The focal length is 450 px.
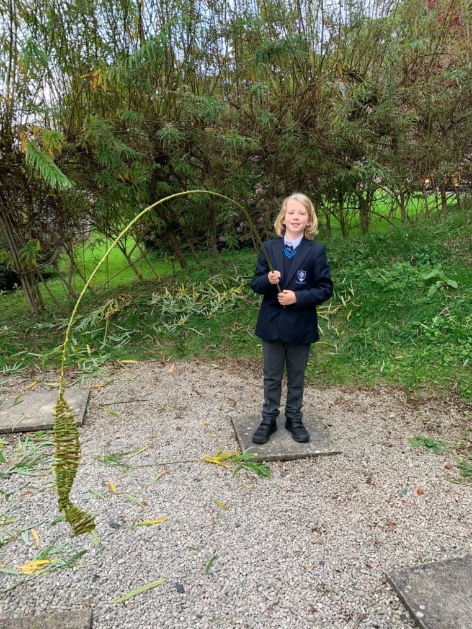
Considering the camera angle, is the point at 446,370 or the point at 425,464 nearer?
the point at 425,464

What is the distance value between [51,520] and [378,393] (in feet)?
7.66

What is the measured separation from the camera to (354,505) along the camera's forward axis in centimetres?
219

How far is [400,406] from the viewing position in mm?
3176

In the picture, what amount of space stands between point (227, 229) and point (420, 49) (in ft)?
9.33

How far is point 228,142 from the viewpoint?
4.38 meters

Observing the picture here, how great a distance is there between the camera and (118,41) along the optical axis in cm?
424

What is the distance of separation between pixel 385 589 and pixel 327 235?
472cm

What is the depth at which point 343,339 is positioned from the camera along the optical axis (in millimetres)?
4053

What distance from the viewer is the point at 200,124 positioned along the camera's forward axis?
447cm

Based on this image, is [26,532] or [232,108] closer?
[26,532]

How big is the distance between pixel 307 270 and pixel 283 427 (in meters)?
1.02

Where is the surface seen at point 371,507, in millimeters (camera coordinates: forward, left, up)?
(2171, -652, -929)

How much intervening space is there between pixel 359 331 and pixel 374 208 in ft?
8.16

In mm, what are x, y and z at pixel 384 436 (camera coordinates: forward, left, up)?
(2814, -926, -760)

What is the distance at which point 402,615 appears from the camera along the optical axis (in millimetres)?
1620

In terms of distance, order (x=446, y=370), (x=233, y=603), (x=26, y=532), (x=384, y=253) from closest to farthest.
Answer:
(x=233, y=603) < (x=26, y=532) < (x=446, y=370) < (x=384, y=253)

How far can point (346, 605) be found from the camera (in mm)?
1661

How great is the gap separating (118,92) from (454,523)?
4.33 meters

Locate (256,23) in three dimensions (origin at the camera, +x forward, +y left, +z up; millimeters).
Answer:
(4620, -209, 2971)

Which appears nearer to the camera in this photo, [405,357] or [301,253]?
[301,253]

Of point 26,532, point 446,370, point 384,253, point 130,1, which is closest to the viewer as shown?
point 26,532

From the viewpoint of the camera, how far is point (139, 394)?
3488 mm
